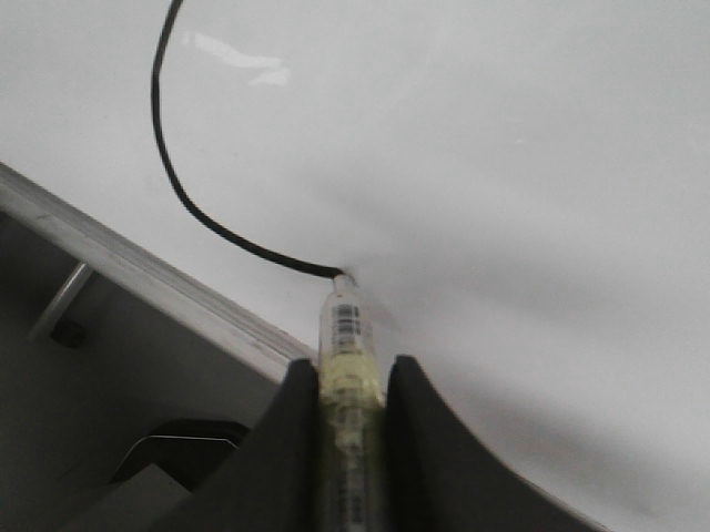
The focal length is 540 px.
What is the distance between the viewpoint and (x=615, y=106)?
124 millimetres

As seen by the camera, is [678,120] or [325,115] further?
[325,115]

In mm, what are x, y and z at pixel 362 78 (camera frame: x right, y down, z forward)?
(1, -47, 144)

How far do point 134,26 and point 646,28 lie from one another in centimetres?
13.7

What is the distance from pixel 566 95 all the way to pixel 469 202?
3.3 cm

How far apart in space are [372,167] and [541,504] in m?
0.100

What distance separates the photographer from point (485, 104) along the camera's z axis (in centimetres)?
13.5

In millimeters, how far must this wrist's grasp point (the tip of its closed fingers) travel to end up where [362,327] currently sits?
21

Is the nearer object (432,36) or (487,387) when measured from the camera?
(432,36)

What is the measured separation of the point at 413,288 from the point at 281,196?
0.048m

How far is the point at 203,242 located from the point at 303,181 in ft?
0.149

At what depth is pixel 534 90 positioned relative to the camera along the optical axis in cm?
13.0

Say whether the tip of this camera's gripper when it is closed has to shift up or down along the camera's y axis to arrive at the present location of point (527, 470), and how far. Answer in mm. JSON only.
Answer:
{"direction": "down", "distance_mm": 33}

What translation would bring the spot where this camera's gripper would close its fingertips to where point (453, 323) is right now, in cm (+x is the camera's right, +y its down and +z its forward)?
(2.6, -1.2, 3.8)

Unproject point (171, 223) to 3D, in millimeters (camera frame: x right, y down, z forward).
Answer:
(-64, -11, 184)

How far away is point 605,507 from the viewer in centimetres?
15.8

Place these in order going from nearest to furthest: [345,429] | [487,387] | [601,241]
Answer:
[345,429] < [601,241] < [487,387]

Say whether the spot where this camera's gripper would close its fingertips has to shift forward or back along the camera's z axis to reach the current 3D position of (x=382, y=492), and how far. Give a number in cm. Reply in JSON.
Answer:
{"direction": "back", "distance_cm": 2.1}

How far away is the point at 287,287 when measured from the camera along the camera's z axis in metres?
0.174

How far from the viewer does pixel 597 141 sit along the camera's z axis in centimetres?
12.7

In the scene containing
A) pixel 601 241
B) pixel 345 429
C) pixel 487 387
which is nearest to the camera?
pixel 345 429

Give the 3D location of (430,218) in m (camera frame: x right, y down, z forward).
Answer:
(0.019, -0.010, 0.147)

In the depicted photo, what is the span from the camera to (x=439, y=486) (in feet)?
0.232

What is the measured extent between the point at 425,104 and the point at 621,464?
112 mm

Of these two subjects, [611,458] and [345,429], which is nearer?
[345,429]

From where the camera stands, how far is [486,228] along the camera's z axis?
0.142 metres

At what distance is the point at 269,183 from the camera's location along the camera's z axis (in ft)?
0.535
